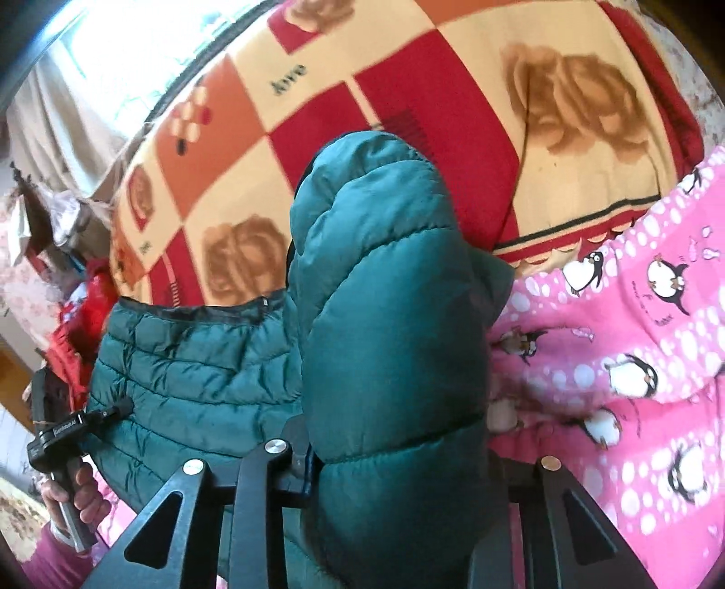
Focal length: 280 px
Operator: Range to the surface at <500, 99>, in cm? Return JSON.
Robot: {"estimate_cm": 19}
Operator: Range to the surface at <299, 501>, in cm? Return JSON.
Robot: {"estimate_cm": 6}
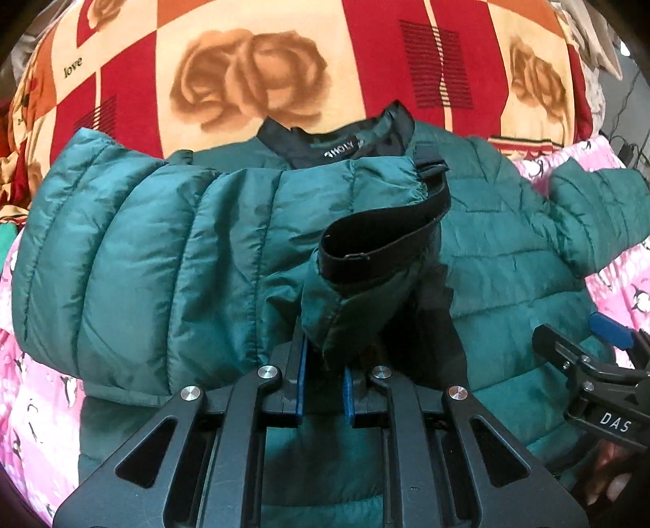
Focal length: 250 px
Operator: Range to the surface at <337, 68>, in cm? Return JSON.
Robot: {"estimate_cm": 23}
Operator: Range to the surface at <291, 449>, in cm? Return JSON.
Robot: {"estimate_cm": 9}
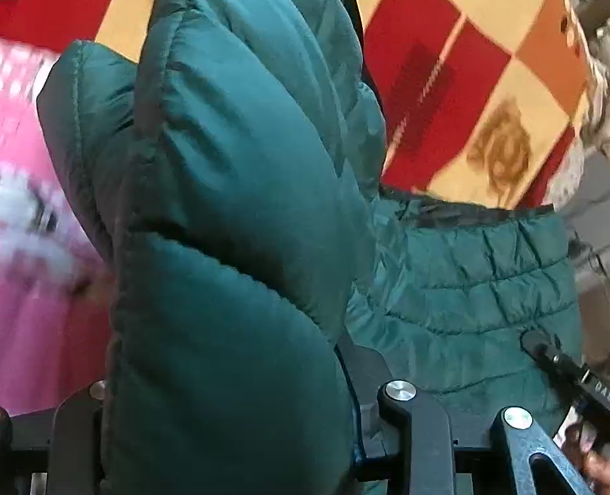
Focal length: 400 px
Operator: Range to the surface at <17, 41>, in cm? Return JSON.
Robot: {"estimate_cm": 25}
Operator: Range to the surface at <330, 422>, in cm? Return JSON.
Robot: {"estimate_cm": 7}
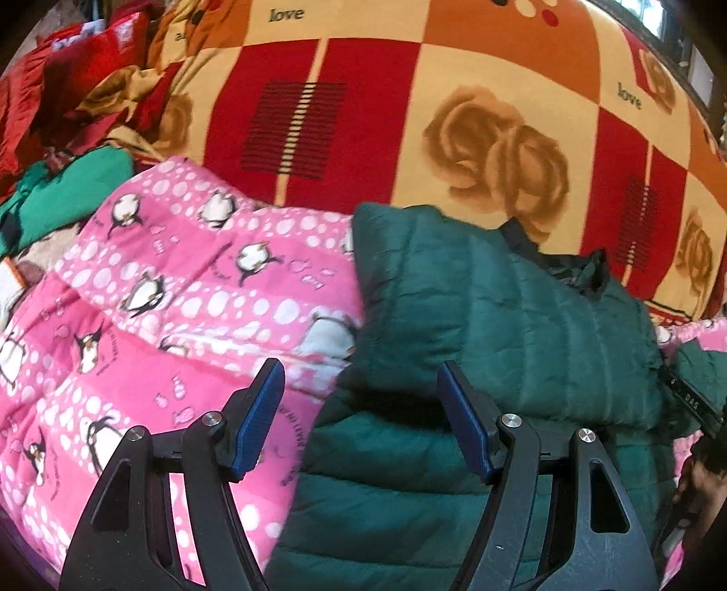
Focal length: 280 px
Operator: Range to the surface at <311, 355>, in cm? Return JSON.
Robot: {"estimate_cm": 19}
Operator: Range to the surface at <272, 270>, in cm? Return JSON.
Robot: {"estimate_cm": 24}
